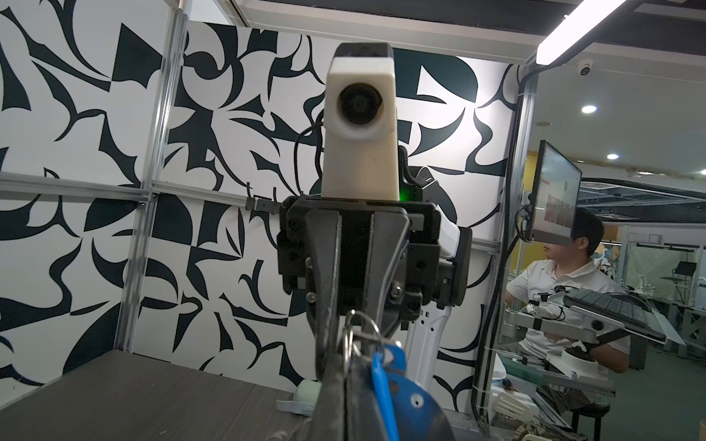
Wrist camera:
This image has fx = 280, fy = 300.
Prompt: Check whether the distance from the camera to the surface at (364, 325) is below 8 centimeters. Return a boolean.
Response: false

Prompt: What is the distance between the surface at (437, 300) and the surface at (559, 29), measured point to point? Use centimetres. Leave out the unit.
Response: 61.3

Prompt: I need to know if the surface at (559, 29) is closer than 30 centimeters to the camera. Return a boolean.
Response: false

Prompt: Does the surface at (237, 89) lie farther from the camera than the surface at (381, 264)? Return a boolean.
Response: true

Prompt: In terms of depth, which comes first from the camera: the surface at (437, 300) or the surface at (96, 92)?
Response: surface at (437, 300)

